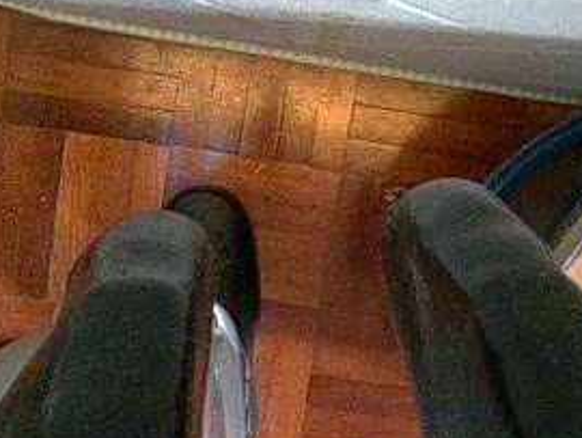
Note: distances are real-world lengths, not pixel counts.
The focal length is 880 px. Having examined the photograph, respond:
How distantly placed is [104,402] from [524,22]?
0.306 m

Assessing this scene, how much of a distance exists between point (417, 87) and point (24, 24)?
29.5cm

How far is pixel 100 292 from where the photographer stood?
77 millimetres

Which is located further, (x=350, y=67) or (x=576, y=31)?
(x=350, y=67)

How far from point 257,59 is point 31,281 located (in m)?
0.241

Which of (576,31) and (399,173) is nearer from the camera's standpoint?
(576,31)

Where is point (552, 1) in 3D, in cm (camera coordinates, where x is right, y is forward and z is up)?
(8.9, 29.3, 7.4)

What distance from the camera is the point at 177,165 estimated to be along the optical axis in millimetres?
659

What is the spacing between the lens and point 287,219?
0.667 meters

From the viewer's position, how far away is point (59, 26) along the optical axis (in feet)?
2.115

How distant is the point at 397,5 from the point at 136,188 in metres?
0.360

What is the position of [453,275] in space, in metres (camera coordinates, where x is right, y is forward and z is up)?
(0.015, 0.080, -0.005)

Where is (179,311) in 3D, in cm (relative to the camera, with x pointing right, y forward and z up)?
(-0.9, 7.4, -0.8)

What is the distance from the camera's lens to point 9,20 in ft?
2.112

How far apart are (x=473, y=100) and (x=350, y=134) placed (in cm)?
9.5

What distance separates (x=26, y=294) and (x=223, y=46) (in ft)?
0.790

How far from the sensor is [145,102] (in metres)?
0.653

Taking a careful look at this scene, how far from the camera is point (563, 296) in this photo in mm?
73

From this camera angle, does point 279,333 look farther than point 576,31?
Yes

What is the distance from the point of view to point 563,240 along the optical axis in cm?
38.2

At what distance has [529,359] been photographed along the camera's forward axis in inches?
2.63
